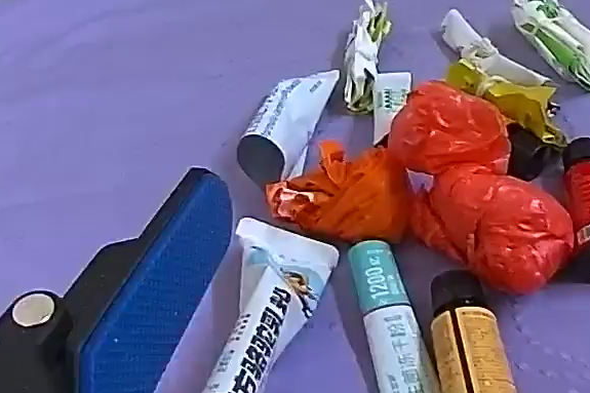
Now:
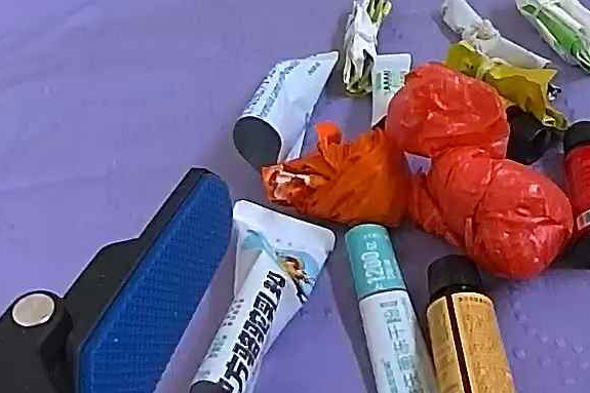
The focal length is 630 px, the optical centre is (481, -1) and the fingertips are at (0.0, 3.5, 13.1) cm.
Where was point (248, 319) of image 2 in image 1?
[255, 334]
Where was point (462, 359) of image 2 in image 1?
[466, 371]
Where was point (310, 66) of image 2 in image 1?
[311, 84]
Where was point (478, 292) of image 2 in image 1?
[481, 306]
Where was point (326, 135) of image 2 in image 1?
[329, 153]
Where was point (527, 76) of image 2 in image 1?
[527, 94]
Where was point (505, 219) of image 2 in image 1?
[507, 234]
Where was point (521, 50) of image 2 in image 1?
[520, 68]
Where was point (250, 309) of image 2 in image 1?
[257, 324]
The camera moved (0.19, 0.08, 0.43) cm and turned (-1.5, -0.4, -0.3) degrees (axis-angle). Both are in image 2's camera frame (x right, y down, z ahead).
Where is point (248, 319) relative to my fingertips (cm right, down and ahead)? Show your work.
Match in image 1: (255, 334)
Lens distortion: large, but it mostly cancels out here
With the camera's turn undone = (255, 334) rotated by (1.5, 0.4, 0.3) degrees = (261, 311)
Parallax in x = 261 − 248 = 13 px
Pixels from centre = 261 − 481 = -220 px
Depth = (focal length × move right − pixels from centre × move ahead) / parallax = (630 × 0.19 − (-220) × 0.43) / 13 = (119.7 − (-94.6)) / 13 = 214.3 / 13 = 16.5 cm
Right of the camera ≈ -7.1 cm
Down from the camera ≈ 9.8 cm
Offset = (right, down, depth) − fingertips = (-7.1, 9.8, 16.5) − (0.0, 3.5, 13.1) = (-7.1, 6.3, 3.4) cm
Between the fingers? no
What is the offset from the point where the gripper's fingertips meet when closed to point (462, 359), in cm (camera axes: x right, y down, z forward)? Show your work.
Match in image 1: (466, 371)
Lens distortion: too large to triangulate
Estimated depth ≈ 17.4 cm
Right of the camera ≈ -0.6 cm
Down from the camera ≈ 11.3 cm
Offset = (right, down, depth) − fingertips = (-0.6, 11.3, 17.4) − (0.0, 3.5, 13.1) = (-0.6, 7.8, 4.3) cm
Between the fingers? no
